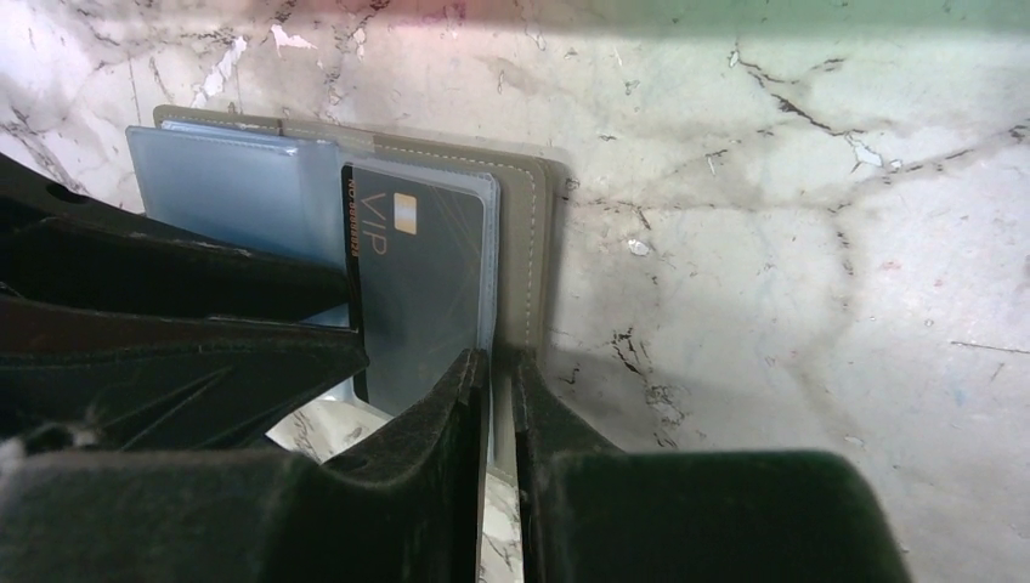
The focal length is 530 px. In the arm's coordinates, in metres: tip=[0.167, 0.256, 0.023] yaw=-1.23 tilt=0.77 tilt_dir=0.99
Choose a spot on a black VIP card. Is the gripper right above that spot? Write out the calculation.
Black VIP card: pixel (413, 219)
Going straight down, the gripper lands at: (519, 348)
Gap right in the picture ≈ -0.029 m
Gap up in the picture ≈ 0.038 m
Picture right, in the arm's axes = (cos(yaw), sin(yaw)) = (cos(-1.23), sin(-1.23)) = (0.334, -0.942)
Picture up, in the arm's axes = (-sin(yaw), cos(yaw)) = (0.942, 0.334)
Move = gap right · picture right + gap up · picture up = -0.029 · (0.334, -0.942) + 0.038 · (0.942, 0.334) = (0.026, 0.040) m
Target = tip + move = (0.167, 0.256) + (0.026, 0.040) = (0.193, 0.296) m
Distance to move = √(0.026² + 0.040²) = 0.048 m
Lined up (within 0.02 m)? 0.048 ≥ 0.02, so no
